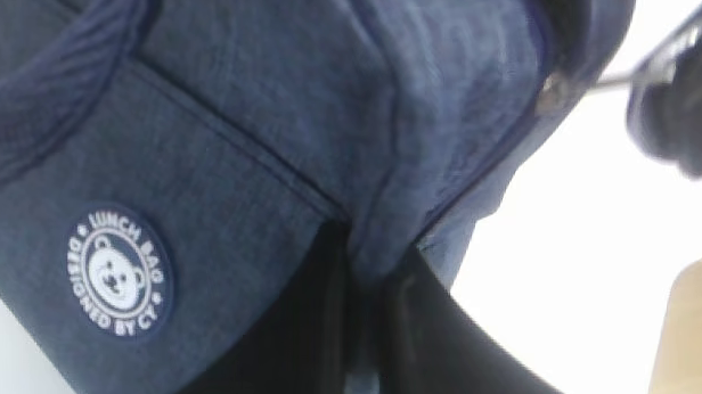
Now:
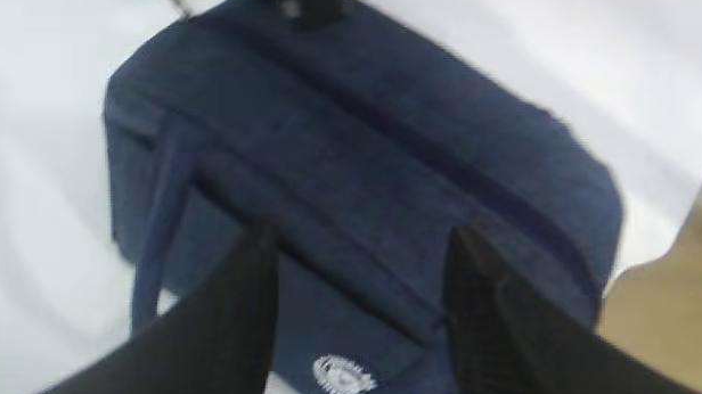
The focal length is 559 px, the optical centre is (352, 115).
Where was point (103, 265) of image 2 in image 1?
out of view
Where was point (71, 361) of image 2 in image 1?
out of view
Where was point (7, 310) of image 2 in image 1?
out of view
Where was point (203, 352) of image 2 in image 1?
on the gripper
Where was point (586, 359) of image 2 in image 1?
on the gripper
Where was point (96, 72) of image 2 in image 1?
out of view
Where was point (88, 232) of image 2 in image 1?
out of view
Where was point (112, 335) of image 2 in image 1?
out of view
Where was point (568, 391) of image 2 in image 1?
on the gripper
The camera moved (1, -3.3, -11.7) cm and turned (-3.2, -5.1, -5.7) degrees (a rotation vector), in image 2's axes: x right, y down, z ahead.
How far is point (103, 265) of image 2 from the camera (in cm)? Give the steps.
Match in image 1: out of view, so can't triangulate
Depth by eye ≈ 33.0 cm
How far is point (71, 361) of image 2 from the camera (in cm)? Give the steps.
Match in image 1: out of view, so can't triangulate
Depth by eye ≈ 30.2 cm
